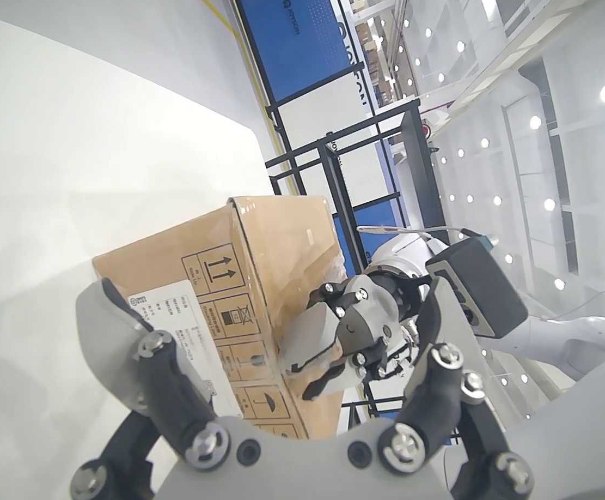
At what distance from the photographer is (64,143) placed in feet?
0.751

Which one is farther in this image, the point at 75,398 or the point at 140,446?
the point at 75,398

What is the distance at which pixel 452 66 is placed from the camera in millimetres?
4386

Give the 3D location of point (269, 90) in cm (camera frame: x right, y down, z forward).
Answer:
(-36.7, -176.2, 296.3)

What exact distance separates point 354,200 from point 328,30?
5.601ft

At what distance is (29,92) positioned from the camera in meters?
0.208

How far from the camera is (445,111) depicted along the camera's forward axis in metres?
4.811

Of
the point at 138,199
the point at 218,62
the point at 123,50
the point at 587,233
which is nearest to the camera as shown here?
the point at 138,199

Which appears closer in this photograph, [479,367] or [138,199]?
[479,367]

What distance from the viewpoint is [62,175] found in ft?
0.723

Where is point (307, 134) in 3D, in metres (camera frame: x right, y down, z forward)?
(0.062, -1.286, 3.001)

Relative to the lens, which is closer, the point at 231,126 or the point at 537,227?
the point at 231,126

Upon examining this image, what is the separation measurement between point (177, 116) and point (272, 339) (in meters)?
0.395

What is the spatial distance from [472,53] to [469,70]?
0.242 m

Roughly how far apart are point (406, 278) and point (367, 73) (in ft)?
10.550

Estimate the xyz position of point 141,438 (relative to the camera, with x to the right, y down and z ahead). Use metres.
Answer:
(-0.050, 0.058, 0.074)

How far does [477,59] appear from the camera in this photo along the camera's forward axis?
4.002 meters

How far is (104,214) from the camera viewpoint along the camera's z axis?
0.826ft

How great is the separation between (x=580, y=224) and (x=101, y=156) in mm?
5410

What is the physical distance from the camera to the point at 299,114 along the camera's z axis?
2960mm

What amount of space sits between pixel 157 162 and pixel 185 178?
0.052 metres

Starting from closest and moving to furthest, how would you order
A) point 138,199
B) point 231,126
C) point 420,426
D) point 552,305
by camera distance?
point 420,426 < point 138,199 < point 231,126 < point 552,305

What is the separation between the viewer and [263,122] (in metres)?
2.795
